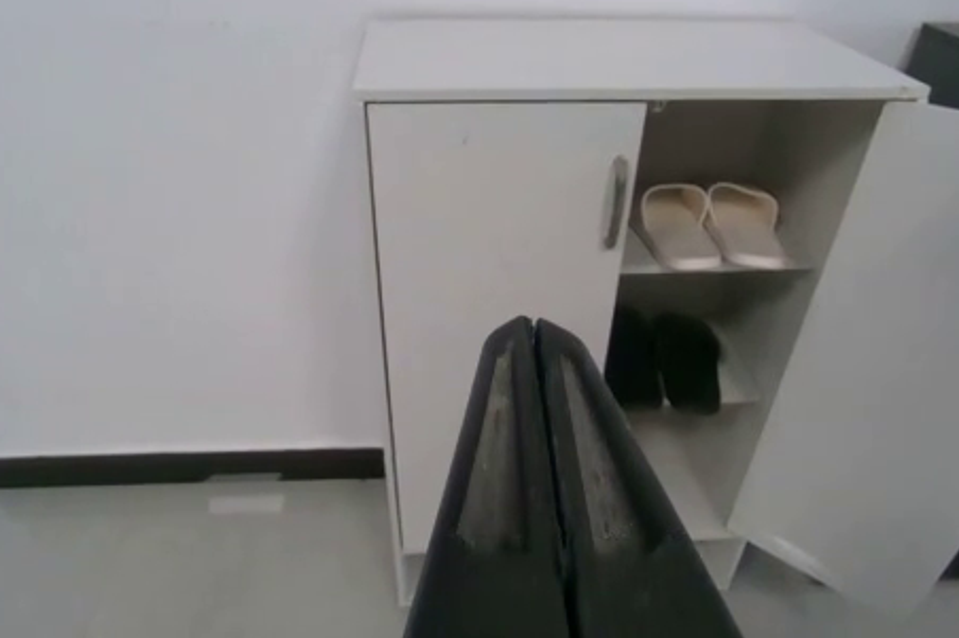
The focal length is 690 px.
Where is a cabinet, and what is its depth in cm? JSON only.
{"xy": [626, 66], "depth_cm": 54.8}
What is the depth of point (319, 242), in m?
0.81
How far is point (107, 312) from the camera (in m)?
0.84
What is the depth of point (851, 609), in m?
0.90
